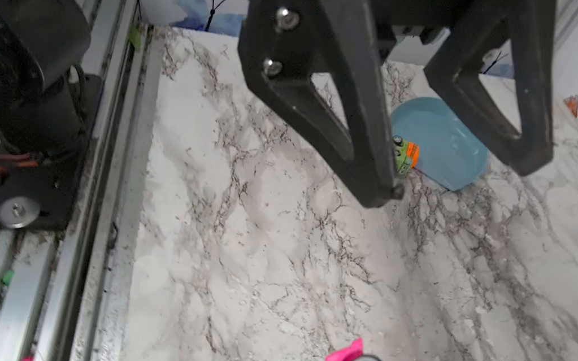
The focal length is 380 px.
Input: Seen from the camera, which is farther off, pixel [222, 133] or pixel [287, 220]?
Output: pixel [222, 133]
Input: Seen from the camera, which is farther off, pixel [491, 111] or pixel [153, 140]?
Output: pixel [153, 140]
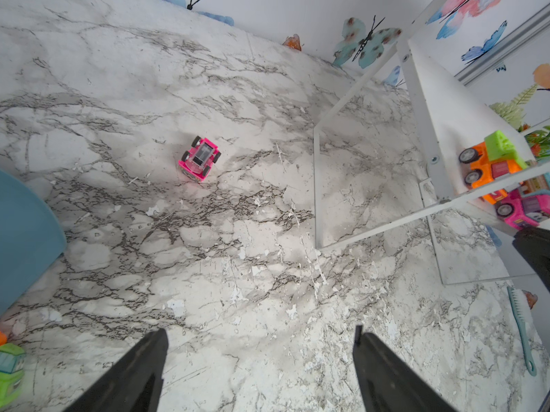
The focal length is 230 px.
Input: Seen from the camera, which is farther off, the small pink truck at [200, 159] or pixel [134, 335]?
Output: the small pink truck at [200, 159]
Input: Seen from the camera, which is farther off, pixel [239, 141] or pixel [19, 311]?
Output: pixel [239, 141]
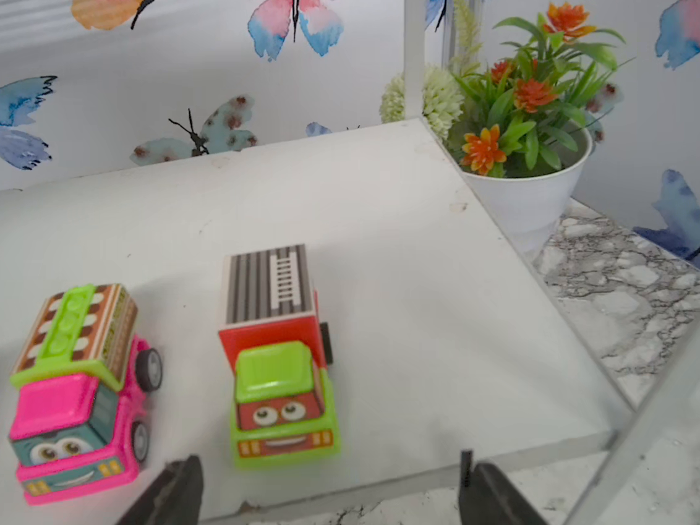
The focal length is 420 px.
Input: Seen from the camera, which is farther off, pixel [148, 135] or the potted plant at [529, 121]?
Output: pixel [148, 135]
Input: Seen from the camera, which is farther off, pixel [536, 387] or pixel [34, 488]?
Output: pixel [536, 387]
